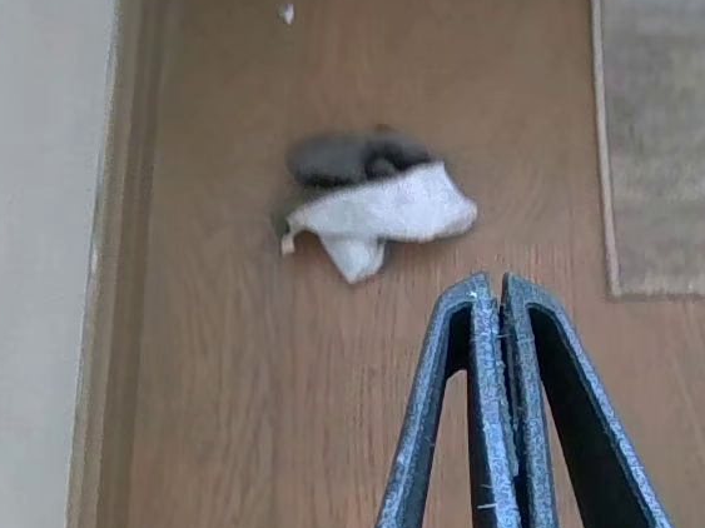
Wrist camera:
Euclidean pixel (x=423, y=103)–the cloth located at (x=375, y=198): 5.5 inches
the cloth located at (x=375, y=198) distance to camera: 26.2 inches
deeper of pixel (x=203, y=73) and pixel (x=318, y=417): Pixel (x=203, y=73)
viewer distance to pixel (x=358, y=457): 26.4 inches
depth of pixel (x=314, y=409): 27.0 inches
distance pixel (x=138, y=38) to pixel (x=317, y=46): 6.2 inches
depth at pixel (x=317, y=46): 30.9 inches
